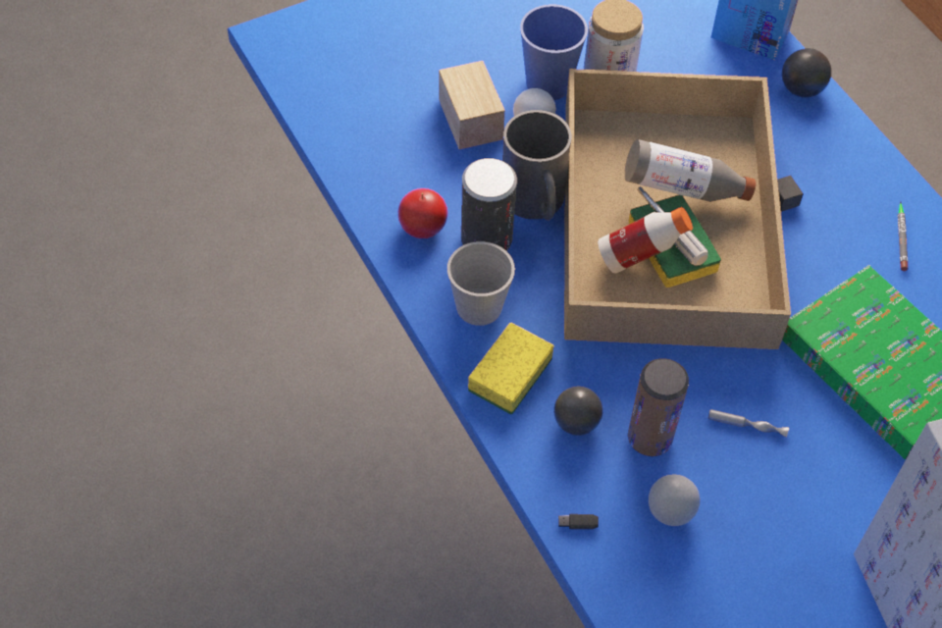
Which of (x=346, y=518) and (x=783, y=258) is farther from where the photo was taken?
(x=346, y=518)

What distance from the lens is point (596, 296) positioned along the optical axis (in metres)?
1.78

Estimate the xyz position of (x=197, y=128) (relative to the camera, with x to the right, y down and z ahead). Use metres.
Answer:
(-0.579, -0.394, 3.042)

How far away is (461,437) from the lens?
2630 millimetres

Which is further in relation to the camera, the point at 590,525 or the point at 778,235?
the point at 778,235

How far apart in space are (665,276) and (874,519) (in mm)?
414

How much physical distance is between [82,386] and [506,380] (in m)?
1.26

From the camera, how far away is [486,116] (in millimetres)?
1872

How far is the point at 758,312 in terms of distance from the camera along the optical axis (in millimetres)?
1680

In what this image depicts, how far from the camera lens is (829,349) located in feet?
5.58

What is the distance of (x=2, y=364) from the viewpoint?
2.70m

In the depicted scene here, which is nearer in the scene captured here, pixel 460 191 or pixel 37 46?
pixel 460 191

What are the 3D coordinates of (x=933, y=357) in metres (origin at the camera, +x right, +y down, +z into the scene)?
(0.547, 0.052, 1.696)

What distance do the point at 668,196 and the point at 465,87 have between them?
0.996 feet

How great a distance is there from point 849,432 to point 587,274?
37.0 cm

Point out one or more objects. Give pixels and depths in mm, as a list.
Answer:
- pen [903, 239]: 1828 mm

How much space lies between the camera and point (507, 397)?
5.445 ft

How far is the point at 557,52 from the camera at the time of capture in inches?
73.64
